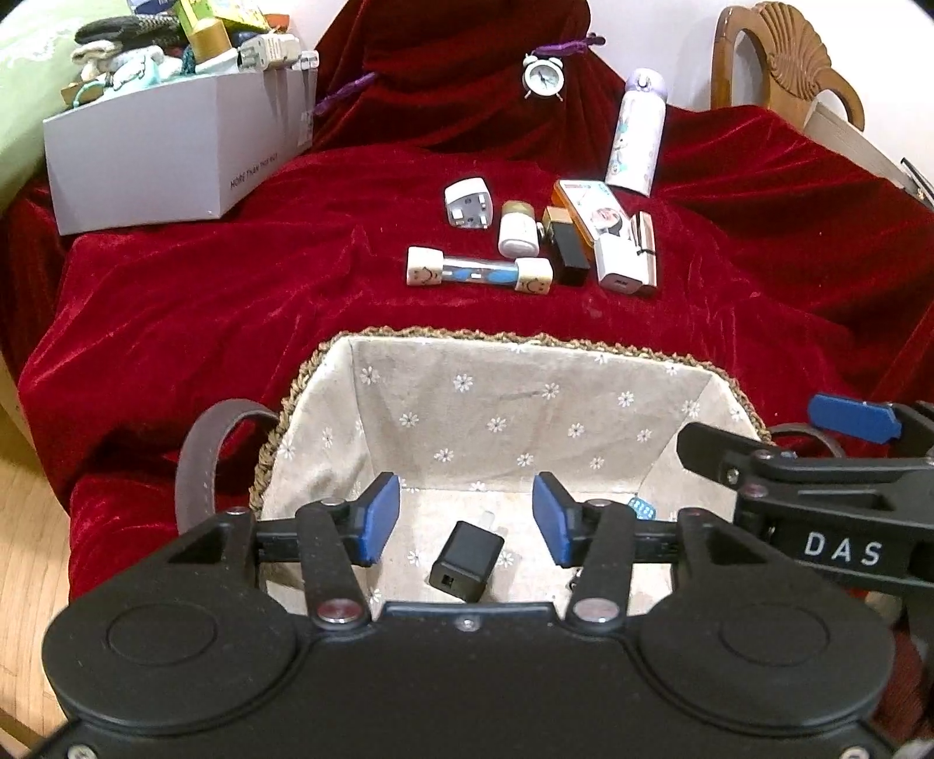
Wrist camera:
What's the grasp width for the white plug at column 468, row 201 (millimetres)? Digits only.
37
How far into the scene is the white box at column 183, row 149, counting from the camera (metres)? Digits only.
0.239
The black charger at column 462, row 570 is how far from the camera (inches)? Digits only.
7.2
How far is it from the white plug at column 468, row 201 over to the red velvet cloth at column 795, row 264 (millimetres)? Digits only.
335
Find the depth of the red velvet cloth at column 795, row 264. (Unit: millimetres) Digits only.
346
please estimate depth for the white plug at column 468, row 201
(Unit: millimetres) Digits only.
336
